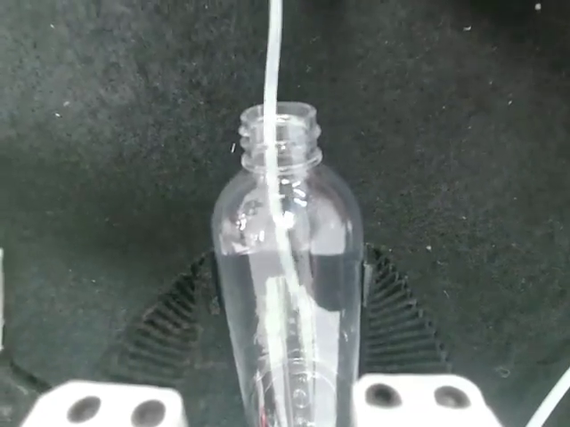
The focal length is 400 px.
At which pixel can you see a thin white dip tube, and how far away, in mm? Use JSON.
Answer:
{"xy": [272, 62], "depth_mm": 140}

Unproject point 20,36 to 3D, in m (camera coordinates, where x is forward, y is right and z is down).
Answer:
(0.143, -0.092, -0.061)

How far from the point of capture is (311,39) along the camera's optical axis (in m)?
0.138

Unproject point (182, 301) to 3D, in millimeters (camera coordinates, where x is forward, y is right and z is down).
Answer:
(107, -26, 25)

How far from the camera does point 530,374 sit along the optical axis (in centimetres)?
16.2

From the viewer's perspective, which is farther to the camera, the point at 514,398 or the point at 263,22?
the point at 514,398

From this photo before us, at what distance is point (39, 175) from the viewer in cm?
15.5

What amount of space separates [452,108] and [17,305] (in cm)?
18.7

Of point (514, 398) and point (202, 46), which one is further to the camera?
point (514, 398)

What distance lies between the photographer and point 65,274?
0.538ft

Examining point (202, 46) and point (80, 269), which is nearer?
point (202, 46)

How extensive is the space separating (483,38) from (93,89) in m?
0.135

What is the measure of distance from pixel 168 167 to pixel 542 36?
0.447 feet

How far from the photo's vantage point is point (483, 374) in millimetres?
163

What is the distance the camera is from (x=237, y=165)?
15.0 centimetres

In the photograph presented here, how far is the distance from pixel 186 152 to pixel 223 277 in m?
0.054

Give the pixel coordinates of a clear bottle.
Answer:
(285, 231)

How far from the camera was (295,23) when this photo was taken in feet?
0.450

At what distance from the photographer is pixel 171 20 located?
13.9cm
